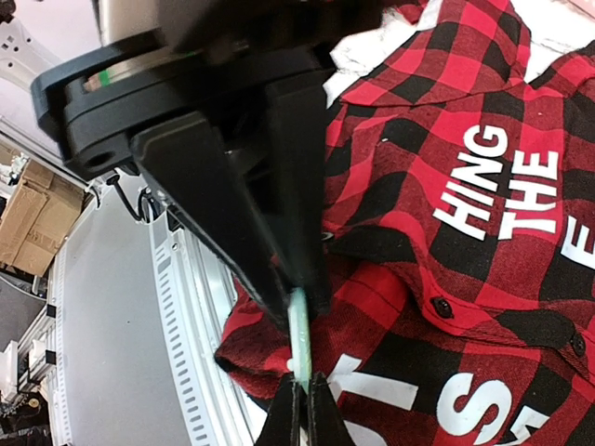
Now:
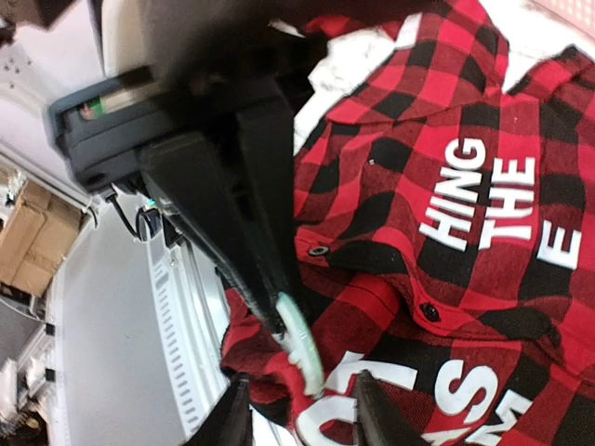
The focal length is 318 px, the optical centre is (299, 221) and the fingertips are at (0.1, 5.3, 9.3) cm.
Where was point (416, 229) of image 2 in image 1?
[430, 214]
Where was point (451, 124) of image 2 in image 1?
[472, 111]
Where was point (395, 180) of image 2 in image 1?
[409, 161]
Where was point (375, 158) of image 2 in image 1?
[388, 137]
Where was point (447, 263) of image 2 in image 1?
[463, 253]
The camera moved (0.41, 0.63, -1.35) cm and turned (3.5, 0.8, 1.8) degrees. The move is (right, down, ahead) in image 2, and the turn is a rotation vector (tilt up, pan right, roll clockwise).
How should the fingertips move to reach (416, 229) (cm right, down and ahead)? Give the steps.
Match in image 1: (430, 214)
Lens distortion: too large to triangulate
Depth by eye ≈ 22.6 cm
Right of the camera ≈ 8.8 cm
Down from the camera ≈ 0.6 cm
Offset = (right, down, depth) - fingertips = (8.8, 0.6, 22.6) - (0.1, 5.3, 9.3) = (8.7, -4.7, 13.3) cm
Would the fingertips close on that exact spot? no
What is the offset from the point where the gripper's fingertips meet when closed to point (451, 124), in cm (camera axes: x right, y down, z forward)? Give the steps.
Match in image 1: (472, 111)
Lens distortion: too large to triangulate
Depth by eye ≈ 25.6 cm
Right of the camera ≈ 13.8 cm
Down from the camera ≈ -8.8 cm
Offset = (right, down, depth) - fingertips = (13.8, -8.8, 25.6) - (0.1, 5.3, 9.3) = (13.7, -14.1, 16.3) cm
Would the fingertips close on that exact spot? no
